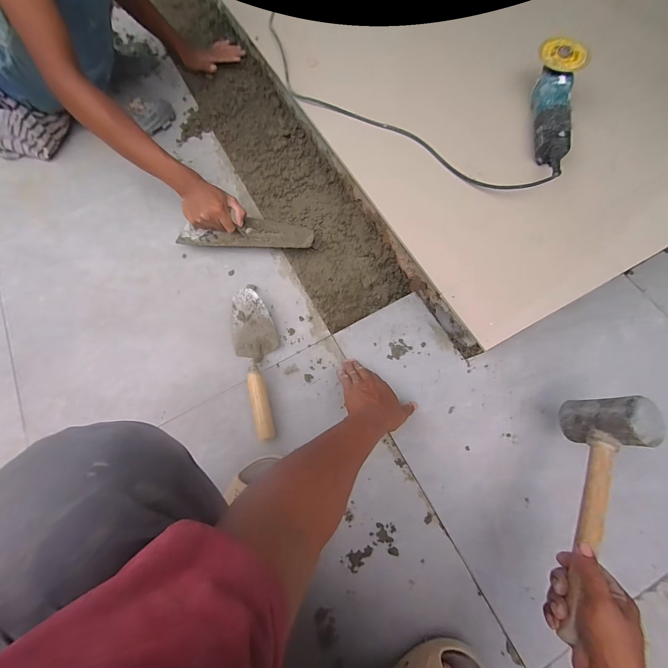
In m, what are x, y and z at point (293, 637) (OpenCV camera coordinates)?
(-0.059, 0.446, 0.455)

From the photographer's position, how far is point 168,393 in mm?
603

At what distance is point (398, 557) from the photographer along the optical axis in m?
0.499

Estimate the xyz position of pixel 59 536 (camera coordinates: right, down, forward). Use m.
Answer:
(-0.137, 0.101, 0.154)

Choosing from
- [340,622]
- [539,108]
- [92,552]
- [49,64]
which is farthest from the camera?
[539,108]

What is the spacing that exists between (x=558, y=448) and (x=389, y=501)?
0.980 ft

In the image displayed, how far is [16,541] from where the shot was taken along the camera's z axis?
149 millimetres

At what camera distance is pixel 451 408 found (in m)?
0.572

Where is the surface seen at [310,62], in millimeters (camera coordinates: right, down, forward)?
(-55, -642, 732)

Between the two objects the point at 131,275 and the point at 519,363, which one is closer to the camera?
the point at 519,363

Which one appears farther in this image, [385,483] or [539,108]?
[539,108]

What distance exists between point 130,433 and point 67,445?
3.3cm

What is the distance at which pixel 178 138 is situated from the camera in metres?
0.815

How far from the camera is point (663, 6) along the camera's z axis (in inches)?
27.73

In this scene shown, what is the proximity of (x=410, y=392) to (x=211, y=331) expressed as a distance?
0.414 meters

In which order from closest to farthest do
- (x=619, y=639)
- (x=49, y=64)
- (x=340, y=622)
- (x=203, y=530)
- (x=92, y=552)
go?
(x=92, y=552), (x=203, y=530), (x=619, y=639), (x=340, y=622), (x=49, y=64)

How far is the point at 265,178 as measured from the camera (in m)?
0.768

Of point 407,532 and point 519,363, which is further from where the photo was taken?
point 519,363

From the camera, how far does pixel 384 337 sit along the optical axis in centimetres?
62.0

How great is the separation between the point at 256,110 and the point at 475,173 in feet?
1.987

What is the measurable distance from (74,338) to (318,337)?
0.501 meters

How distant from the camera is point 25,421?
0.580 metres

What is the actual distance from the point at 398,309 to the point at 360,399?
0.246 meters
